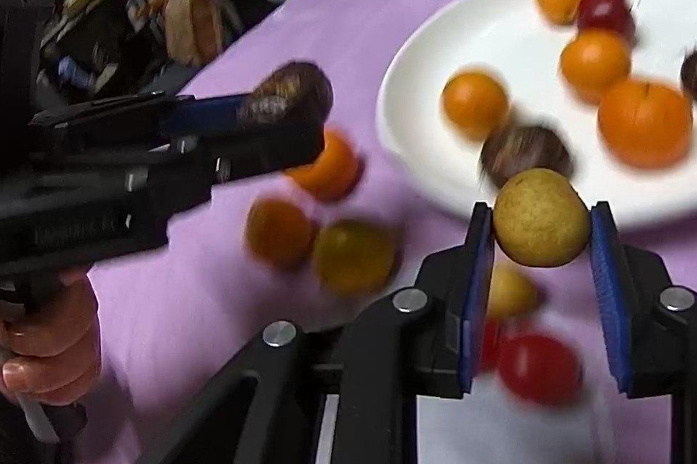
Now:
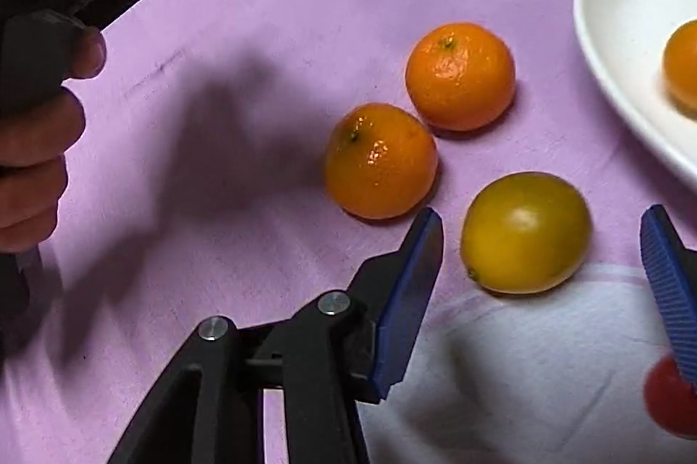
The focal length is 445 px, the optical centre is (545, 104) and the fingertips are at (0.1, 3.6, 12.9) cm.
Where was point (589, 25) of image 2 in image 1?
[392, 102]
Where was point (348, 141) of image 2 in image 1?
[251, 228]
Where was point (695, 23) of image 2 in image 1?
[456, 77]
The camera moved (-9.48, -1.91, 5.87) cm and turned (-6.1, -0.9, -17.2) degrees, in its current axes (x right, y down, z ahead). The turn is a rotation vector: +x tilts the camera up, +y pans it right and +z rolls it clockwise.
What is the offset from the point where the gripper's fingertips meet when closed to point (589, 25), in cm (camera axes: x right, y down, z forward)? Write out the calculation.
Same point in image 1: (392, 102)
Lens distortion: small
With the camera's turn undone = (392, 102) rotated by (6.1, 0.9, 17.2) degrees = (413, 11)
Shift in x = 413 - 589 = -176 px
Pixels from centre = 413 - 545 = -132 px
Depth = (focal length * move right - pixels from centre * move ahead) / shift = (445 * (-9.48) - (-132) * 5.87) / (-176) = (-4218.6 - (-774.84)) / (-176) = -3443.76 / (-176) = 19.6 cm
Right of the camera = (x - centre x) * depth / focal length = (589 - 545) * 19.6 / 445 = 1.9 cm
Down from the camera = (y - centre y) * depth / focal length = (25 - 104) * 19.6 / 445 = -3.5 cm
From the fingertips = (right, down, depth) - fingertips = (1.9, -3.5, 19.6) - (0.1, 3.6, 12.9) = (1.8, -7.1, 6.7) cm
Would closing now pinch that exact spot? no
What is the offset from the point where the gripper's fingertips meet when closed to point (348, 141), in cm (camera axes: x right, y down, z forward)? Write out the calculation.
Same point in image 1: (251, 228)
Lens distortion: too large to triangulate
Estimated depth ≈ 14.3 cm
Right of the camera ≈ -6.8 cm
Down from the camera ≈ 1.3 cm
From the fingertips = (right, down, depth) - fingertips = (-6.8, 1.3, 14.3) - (0.1, 3.6, 12.9) = (-6.9, -2.3, 1.4) cm
Would closing now pinch that exact spot? no
